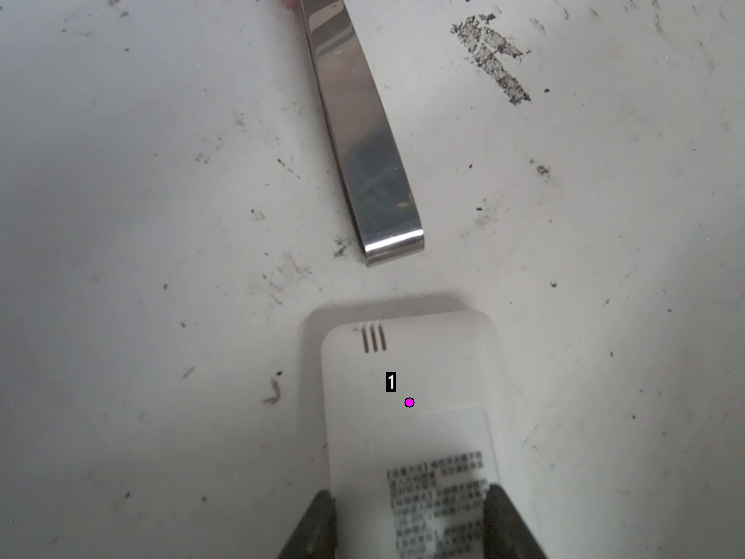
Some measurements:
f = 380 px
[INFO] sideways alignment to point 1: 2 mm to the right
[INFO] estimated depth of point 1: 102 mm
